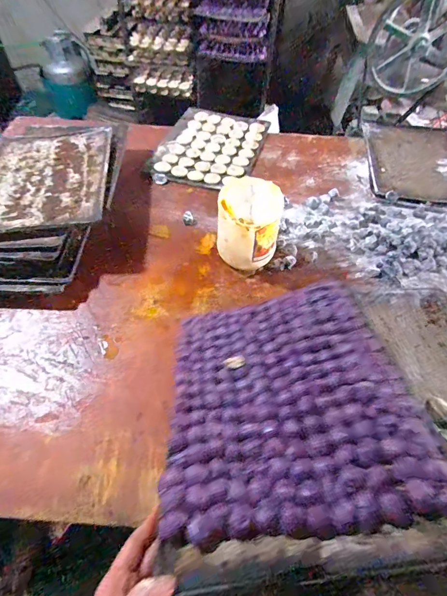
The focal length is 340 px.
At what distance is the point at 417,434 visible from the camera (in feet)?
1.214

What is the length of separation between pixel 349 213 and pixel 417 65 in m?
1.421

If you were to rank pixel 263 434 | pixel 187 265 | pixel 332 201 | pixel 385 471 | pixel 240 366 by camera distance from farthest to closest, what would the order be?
pixel 332 201, pixel 187 265, pixel 240 366, pixel 263 434, pixel 385 471

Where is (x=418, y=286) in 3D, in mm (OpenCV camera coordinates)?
(475, -29, 828)

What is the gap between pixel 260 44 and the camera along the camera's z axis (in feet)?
5.368

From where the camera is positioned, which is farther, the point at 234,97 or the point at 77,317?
the point at 234,97

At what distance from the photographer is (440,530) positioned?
12.64 inches

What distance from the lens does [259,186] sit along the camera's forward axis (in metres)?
0.799

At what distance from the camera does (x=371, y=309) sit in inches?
29.69

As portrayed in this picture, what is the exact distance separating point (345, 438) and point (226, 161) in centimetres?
95.5

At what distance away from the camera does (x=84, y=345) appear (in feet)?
2.352

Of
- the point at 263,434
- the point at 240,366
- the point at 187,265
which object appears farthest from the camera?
the point at 187,265

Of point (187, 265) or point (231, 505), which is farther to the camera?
point (187, 265)

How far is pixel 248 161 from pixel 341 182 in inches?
12.00

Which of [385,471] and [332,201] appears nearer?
[385,471]

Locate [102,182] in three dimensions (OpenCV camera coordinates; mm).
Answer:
(-307, -291, 859)

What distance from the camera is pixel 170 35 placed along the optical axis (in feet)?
5.502

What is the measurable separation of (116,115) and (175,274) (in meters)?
1.715

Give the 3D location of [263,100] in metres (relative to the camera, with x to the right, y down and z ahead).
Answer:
(0.217, -1.060, 1.830)

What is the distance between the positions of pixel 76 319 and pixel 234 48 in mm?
1627

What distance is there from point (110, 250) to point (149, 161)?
0.414 meters

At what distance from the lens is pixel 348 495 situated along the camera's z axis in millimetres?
365

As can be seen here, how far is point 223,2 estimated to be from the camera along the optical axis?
62.60 inches
